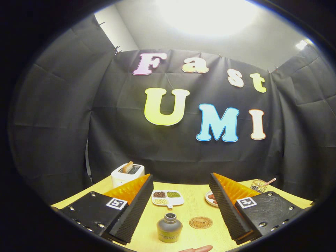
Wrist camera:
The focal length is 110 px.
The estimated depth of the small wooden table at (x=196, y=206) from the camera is 383 mm.
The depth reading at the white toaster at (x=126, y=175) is 424 mm.
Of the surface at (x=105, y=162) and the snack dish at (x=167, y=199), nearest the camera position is the snack dish at (x=167, y=199).
